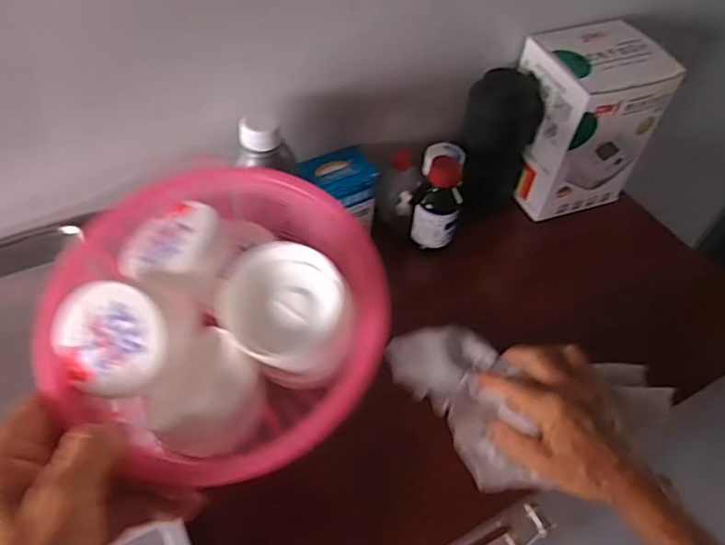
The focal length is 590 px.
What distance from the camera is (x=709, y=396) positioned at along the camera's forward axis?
134.3cm

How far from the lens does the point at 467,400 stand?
0.480 meters

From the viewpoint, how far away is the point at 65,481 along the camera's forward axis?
0.748ft

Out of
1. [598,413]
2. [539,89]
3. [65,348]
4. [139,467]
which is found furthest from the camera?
[539,89]

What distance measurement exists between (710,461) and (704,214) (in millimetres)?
633

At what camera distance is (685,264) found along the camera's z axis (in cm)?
63.0

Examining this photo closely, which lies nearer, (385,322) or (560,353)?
(385,322)

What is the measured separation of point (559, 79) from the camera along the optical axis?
53.4cm

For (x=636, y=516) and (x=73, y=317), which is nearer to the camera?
(x=73, y=317)

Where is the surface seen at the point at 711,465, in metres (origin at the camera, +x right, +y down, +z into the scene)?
(0.831, 0.459, 1.395)

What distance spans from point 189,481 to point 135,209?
6.35 inches

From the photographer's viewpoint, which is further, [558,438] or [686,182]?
[686,182]

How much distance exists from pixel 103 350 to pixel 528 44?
47.2 cm

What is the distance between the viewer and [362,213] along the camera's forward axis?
0.560m

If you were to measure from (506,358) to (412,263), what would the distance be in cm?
18.0

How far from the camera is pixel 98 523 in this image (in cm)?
23.0

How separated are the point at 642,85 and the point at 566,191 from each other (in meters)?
0.121

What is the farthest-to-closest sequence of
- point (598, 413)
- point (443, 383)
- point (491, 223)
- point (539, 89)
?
point (491, 223) > point (539, 89) > point (443, 383) > point (598, 413)

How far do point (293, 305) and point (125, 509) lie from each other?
0.392 ft

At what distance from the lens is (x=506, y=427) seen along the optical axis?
0.448 metres

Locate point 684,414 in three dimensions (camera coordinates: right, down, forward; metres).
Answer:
(0.757, 0.334, 1.377)

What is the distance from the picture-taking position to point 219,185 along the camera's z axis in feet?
1.137

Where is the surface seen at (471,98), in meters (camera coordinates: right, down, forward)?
(0.105, -0.166, 0.562)
